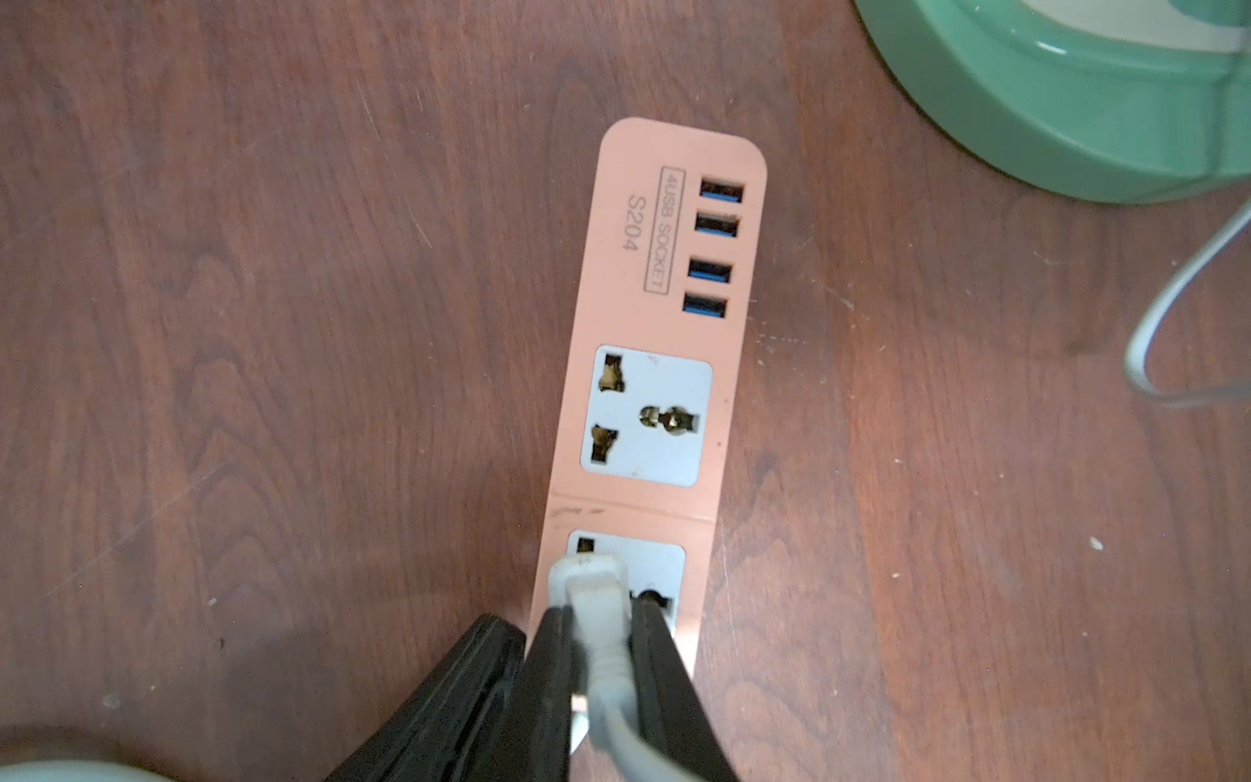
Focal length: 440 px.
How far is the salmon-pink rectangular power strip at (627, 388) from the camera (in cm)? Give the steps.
Real size ~ 5.9 cm
Edges: (565, 380), (732, 404)
Apparent size = sqrt((732 - 565)**2 + (404 - 380)**2) = 169 px
Distance = focal length * real size / apparent size = 440 * 5.9 / 169 = 15.4 cm
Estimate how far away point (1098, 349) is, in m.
0.17
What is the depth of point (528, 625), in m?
0.16
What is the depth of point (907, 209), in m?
0.17
